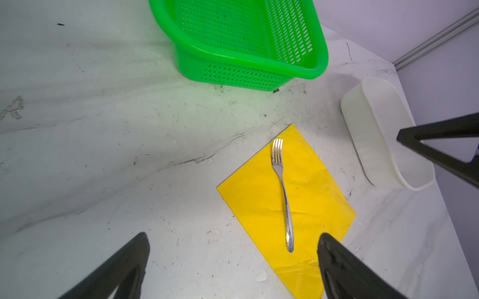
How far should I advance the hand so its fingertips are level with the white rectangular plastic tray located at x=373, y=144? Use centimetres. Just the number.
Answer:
24.8
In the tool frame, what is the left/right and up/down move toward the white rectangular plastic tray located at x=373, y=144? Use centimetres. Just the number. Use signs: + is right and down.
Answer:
(28.9, 6.4)
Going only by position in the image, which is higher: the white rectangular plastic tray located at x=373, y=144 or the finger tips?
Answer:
the white rectangular plastic tray located at x=373, y=144
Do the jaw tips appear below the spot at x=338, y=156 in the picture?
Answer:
yes
